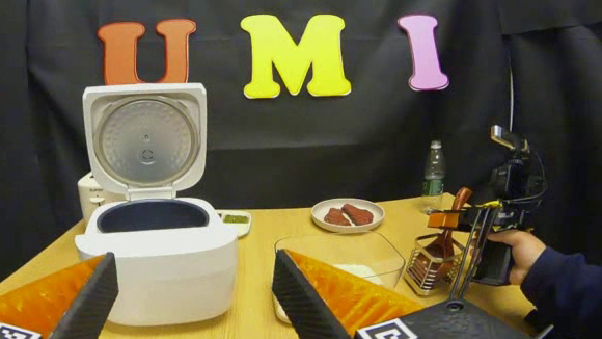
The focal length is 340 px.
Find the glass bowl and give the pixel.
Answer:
(338,259)

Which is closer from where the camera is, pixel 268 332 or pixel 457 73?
pixel 268 332

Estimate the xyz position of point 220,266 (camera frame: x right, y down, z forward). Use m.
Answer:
(-0.096, 0.147, 0.410)

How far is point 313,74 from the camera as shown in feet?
3.205

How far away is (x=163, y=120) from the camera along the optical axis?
1.818 feet

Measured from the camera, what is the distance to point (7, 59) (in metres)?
0.637

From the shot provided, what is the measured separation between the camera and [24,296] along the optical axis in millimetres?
79

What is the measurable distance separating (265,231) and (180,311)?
412 millimetres

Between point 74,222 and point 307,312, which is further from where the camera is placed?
point 74,222

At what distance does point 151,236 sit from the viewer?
1.279ft

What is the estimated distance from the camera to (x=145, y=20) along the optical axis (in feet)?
2.713

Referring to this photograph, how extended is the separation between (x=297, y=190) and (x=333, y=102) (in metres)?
0.332

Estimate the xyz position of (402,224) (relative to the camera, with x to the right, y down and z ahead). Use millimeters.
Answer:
(271, 166, 836)

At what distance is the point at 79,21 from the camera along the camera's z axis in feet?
2.485

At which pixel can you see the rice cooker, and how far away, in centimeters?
[156, 254], 35.6 centimeters

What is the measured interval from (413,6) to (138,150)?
3.183 feet

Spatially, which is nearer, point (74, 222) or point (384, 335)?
point (384, 335)

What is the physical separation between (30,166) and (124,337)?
780 mm

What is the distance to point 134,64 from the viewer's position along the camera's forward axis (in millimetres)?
852
